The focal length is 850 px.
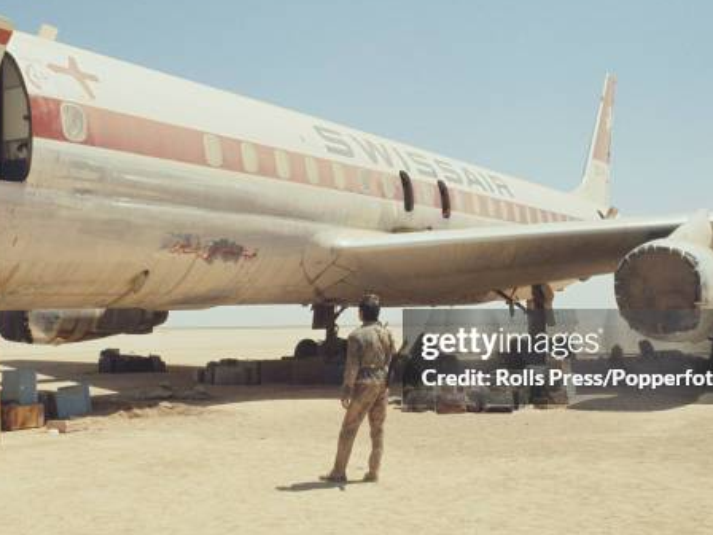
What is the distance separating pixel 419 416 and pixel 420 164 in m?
7.39

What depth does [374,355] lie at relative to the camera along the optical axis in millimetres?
6871

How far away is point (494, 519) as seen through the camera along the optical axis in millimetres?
5557

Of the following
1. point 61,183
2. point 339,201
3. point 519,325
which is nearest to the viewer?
point 61,183

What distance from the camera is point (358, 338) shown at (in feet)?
22.7

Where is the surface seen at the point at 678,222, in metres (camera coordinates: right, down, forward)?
(4.66, -0.66, 12.52)

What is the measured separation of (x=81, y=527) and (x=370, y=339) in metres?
2.65

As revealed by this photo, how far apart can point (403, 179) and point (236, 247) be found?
5.48 metres

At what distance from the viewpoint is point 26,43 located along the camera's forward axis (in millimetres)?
9762

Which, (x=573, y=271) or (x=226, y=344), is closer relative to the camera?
(x=573, y=271)

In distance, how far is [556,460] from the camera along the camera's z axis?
7.73 meters

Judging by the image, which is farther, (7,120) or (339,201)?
(339,201)

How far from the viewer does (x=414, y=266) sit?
14.3 metres

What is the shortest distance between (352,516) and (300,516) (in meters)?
0.35

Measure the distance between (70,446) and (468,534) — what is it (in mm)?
5009

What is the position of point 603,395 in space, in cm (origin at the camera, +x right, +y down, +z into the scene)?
(393, 204, 1378)

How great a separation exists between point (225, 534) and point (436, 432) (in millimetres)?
4913

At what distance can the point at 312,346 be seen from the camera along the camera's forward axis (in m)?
20.9

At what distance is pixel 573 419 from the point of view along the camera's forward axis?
1071cm

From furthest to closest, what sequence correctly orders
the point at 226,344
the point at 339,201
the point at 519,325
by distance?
the point at 226,344 > the point at 519,325 > the point at 339,201

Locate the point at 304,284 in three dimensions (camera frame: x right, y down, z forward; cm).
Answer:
(-86, 28, 1398)

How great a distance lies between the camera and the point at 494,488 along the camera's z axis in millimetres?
6592
